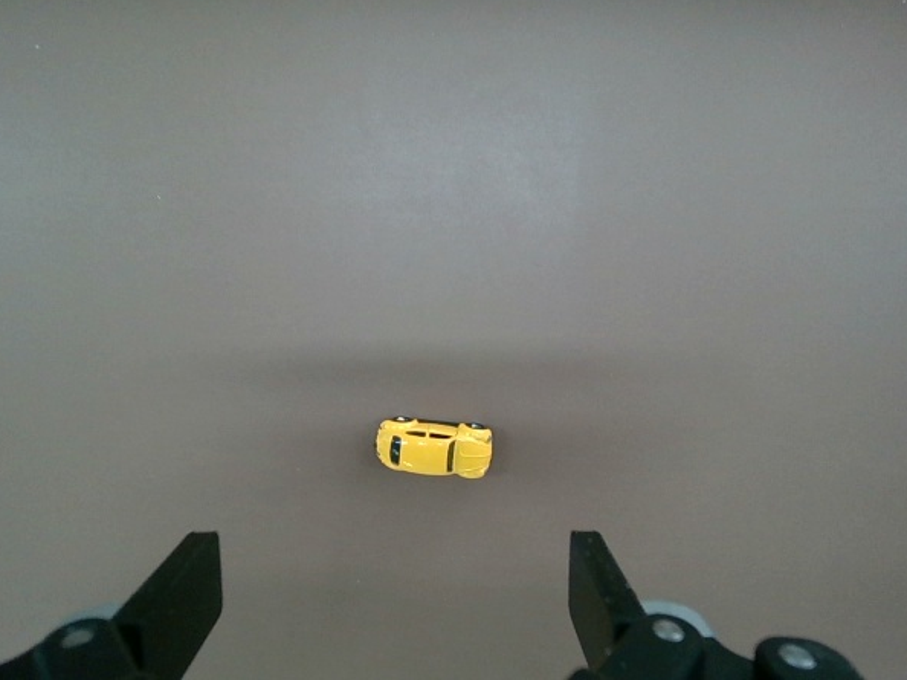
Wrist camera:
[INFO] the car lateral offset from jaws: right: 9mm
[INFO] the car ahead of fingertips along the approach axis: 351mm
